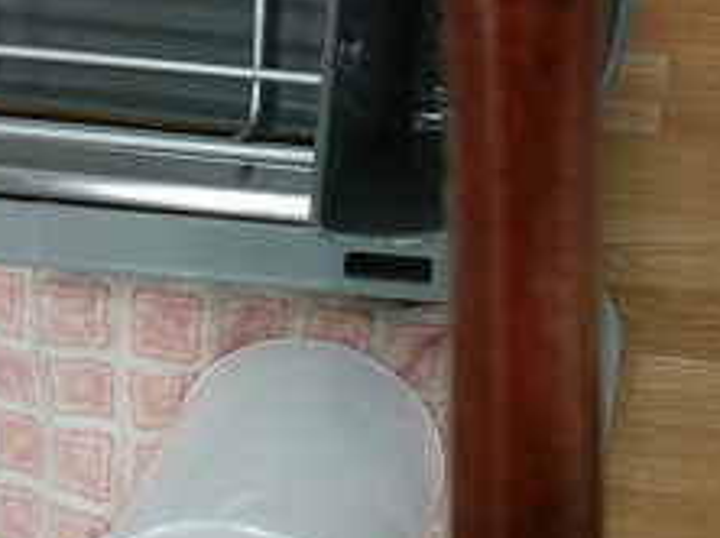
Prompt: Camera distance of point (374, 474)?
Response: I'd estimate 221 mm.

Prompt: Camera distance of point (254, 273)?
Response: I'd estimate 232 mm.

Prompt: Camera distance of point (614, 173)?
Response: I'd estimate 338 mm.

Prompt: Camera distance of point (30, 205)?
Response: I'd estimate 231 mm.

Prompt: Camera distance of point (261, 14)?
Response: I'd estimate 286 mm.

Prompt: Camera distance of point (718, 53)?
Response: I'd estimate 324 mm.

